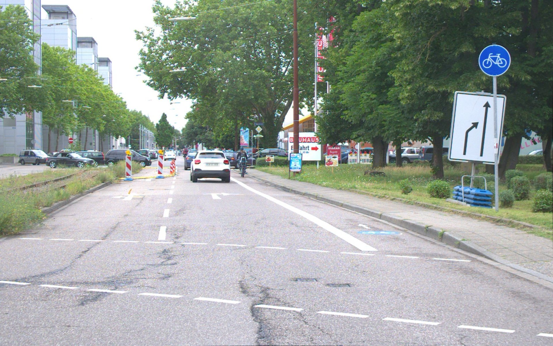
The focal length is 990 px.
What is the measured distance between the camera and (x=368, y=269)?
39.2 ft

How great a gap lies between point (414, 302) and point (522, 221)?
24.9 ft

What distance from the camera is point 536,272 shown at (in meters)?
11.9

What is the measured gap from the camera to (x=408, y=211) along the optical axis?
20188 mm

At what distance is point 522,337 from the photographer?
7.96 metres

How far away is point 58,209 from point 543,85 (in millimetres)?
25468

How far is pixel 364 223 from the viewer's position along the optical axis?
60.4 feet

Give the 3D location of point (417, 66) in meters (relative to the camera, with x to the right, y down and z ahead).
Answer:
(5.54, -3.96, 38.23)

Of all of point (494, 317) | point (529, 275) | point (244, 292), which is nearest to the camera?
point (494, 317)

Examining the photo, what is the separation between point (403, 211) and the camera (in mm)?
20402

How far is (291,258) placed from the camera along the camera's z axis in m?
13.0

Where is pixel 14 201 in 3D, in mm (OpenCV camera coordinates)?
(-4781, 574, 18126)

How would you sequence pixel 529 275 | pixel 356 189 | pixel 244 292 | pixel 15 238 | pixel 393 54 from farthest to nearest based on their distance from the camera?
pixel 393 54 > pixel 356 189 > pixel 15 238 > pixel 529 275 > pixel 244 292

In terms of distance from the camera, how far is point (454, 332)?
26.5 ft

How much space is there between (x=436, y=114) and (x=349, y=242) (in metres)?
24.2

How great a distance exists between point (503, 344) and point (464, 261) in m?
5.40

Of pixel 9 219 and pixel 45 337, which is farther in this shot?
pixel 9 219

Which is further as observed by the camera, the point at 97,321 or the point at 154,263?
the point at 154,263

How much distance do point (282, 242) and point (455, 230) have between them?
119 inches

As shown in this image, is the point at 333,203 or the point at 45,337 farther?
the point at 333,203

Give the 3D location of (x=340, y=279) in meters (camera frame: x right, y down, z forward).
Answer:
(0.75, 1.23, 11.12)

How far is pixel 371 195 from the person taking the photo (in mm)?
26262

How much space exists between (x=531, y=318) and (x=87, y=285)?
4.61m
